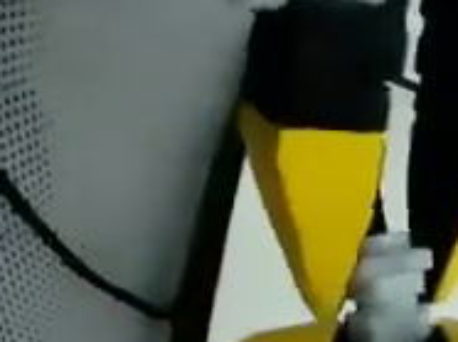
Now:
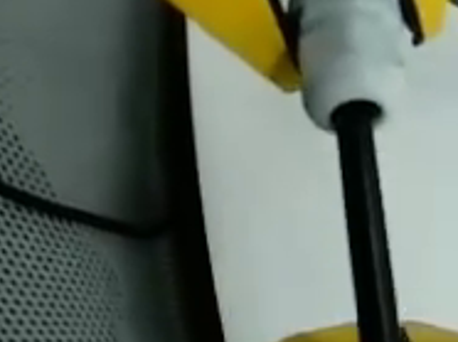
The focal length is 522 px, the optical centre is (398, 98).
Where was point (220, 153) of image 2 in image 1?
[240, 279]
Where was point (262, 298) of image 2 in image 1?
out of view
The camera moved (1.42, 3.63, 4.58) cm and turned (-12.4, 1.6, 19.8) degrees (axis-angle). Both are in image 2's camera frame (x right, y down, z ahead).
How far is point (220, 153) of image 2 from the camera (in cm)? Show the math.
In image 1: (240, 279)
Lens distortion: too large to triangulate
Depth by eye ≈ 20.2 cm
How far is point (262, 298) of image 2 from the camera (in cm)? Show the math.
In image 1: out of view, so can't triangulate
Depth by eye ≈ 18.2 cm
